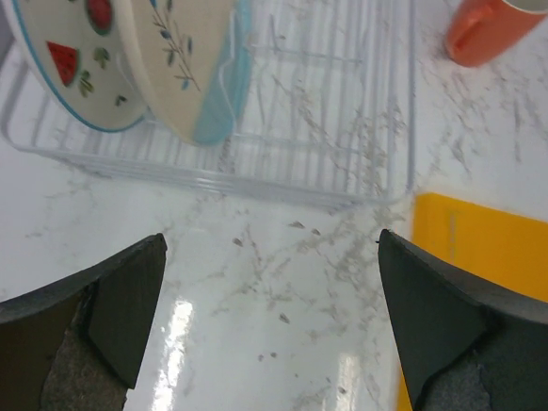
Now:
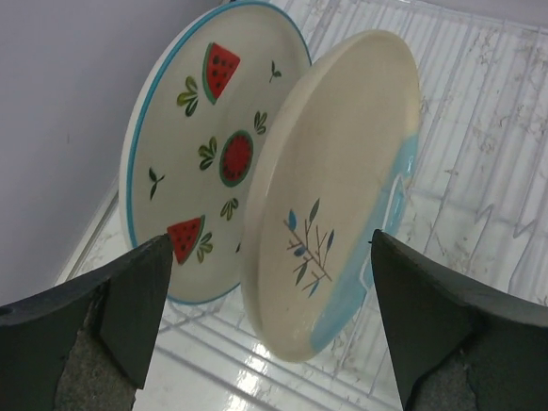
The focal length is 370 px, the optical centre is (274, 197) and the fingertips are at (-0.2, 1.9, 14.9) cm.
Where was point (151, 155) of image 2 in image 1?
out of view
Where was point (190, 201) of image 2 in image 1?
[63, 26]
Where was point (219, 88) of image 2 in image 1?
out of view
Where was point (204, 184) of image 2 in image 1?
[74, 17]
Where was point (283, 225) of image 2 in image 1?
out of view
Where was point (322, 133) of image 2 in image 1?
out of view
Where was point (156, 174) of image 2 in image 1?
out of view
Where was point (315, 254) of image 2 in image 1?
[179, 49]
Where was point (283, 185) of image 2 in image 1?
out of view
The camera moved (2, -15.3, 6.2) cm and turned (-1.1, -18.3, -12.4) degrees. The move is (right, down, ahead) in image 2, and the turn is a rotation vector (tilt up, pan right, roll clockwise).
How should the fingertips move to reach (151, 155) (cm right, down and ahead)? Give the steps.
Match in image 1: out of view, so can't triangulate
Depth by eye ≈ 19.2 cm
Right of the camera = (x - centre x) × depth / focal length = (151 - 274) × 19.2 / 370 = -6.4 cm
Down from the camera = (y - centre y) × depth / focal length = (155 - 197) × 19.2 / 370 = -2.2 cm
Offset = (right, down, depth) - fingertips = (-6.4, -2.2, 19.2) - (-0.2, 1.9, 14.9) = (-6.2, -4.1, 4.3) cm
If I closed now, would that point be between the fingertips? no
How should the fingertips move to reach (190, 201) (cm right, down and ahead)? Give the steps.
Match in image 1: (63, 26)
Lens distortion: small
With the camera's turn undone = (63, 26) rotated by (1.1, 18.3, 12.4) degrees = (234, 10)
Parallax in y = 10 - 201 = -191 px
Pixels from centre = 10 - 197 = -187 px
Depth = (focal length × move down - pixels from centre × move ahead) / parallax = (370 × (-15.3) - (-187) × 6.2) / (-191) = (-5661 - (-1159.4)) / (-191) = -4501.6 / (-191) = 23.6 cm
Right of the camera = (x - centre x) × depth / focal length = (190 - 274) × 23.6 / 370 = -5.4 cm
Down from the camera = (y - centre y) × depth / focal length = (201 - 197) × 23.6 / 370 = 0.3 cm
Offset = (right, down, depth) - fingertips = (-5.4, 0.3, 23.6) - (-0.2, 1.9, 14.9) = (-5.2, -1.6, 8.7) cm
If I closed now, would that point be between the fingertips? no
